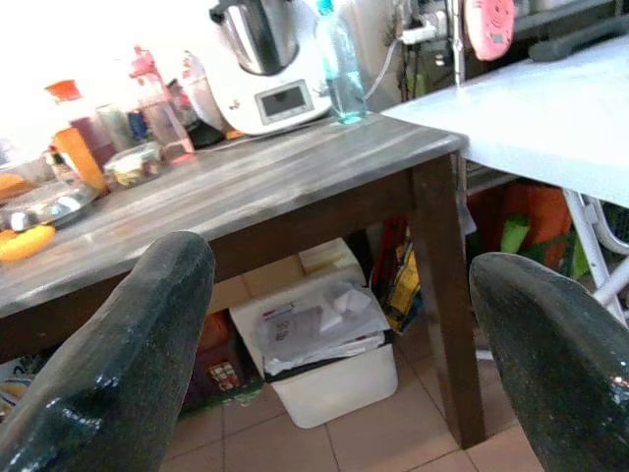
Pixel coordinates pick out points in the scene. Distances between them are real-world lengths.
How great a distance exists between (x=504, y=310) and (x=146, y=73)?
95.9 centimetres

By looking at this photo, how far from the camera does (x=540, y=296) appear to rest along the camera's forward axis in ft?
0.25

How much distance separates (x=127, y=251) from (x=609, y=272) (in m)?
0.76

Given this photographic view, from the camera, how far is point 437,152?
0.53m

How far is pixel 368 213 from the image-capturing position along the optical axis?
0.56 metres

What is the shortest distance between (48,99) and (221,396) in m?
0.93

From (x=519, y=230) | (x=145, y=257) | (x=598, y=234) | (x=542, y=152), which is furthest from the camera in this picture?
(x=519, y=230)

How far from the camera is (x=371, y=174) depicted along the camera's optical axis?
1.708 feet

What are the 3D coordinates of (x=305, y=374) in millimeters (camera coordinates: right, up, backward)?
(-26, -324, -932)

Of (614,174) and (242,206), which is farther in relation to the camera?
(242,206)

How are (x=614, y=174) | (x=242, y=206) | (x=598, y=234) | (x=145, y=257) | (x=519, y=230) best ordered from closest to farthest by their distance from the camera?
(x=145, y=257), (x=614, y=174), (x=242, y=206), (x=598, y=234), (x=519, y=230)

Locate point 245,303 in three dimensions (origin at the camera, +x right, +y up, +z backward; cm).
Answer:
(-19.3, -18.5, -108.9)

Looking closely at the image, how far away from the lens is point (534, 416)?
3.02 inches

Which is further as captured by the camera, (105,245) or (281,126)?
(281,126)

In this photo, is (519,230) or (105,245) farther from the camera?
(519,230)

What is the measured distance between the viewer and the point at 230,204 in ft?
1.81

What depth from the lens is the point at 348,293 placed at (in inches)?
39.04

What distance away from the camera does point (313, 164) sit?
60.7 centimetres

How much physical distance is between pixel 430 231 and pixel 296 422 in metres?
0.68

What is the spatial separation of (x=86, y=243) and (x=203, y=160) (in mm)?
350

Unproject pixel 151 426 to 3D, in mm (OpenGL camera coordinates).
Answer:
(-28, -32, -68)

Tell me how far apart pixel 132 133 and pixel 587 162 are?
0.99 m

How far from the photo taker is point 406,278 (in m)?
1.01
